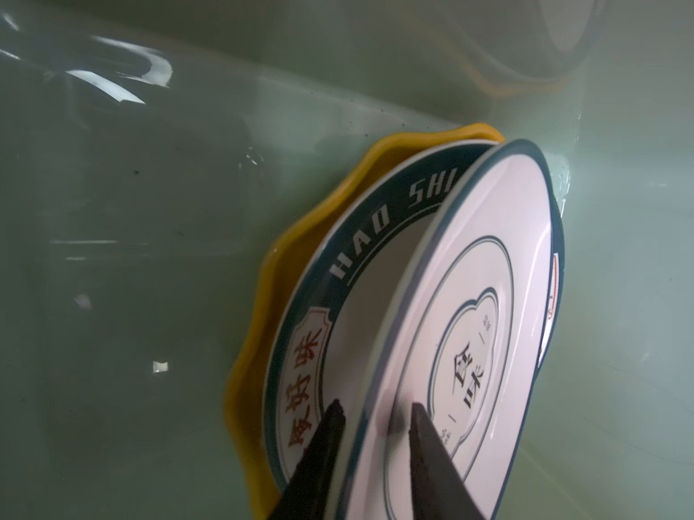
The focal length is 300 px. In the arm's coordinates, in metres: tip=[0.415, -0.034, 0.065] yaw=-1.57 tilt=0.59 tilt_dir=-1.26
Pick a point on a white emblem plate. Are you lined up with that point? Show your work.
White emblem plate: pixel (503, 258)
Where the gripper would land: (373, 418)
Gap right in the picture ≈ 0.082 m
Gap up in the picture ≈ 0.028 m
Picture right, in the arm's axes = (cos(yaw), sin(yaw)) = (cos(-1.57), sin(-1.57)) = (0.001, -1.000)
Picture up, in the arm's axes = (-sin(yaw), cos(yaw)) = (1.000, 0.001)
Move = gap right * picture right + gap up * picture up = 0.082 * (0.001, -1.000) + 0.028 * (1.000, 0.001) = (0.028, -0.082) m
New position = tip + move = (0.415, -0.034) + (0.028, -0.082) = (0.443, -0.116) m
Distance to move = sqrt(0.028^2 + (-0.082)^2) = 0.087 m
Lined up (within 0.02 m)? 0.087 >= 0.02, so no
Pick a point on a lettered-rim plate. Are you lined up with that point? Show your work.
Lettered-rim plate: pixel (371, 221)
Where the gripper would land: (373, 418)
Gap right in the picture ≈ 0.013 m
Gap up in the picture ≈ 0.053 m
Picture right, in the arm's axes = (cos(yaw), sin(yaw)) = (cos(-1.57), sin(-1.57)) = (0.001, -1.000)
Picture up, in the arm's axes = (-sin(yaw), cos(yaw)) = (1.000, 0.001)
Move = gap right * picture right + gap up * picture up = 0.013 * (0.001, -1.000) + 0.053 * (1.000, 0.001) = (0.053, -0.013) m
New position = tip + move = (0.415, -0.034) + (0.053, -0.013) = (0.468, -0.047) m
Distance to move = sqrt(0.053^2 + (-0.013)^2) = 0.055 m
Lined up (within 0.02 m)? 0.055 >= 0.02, so no
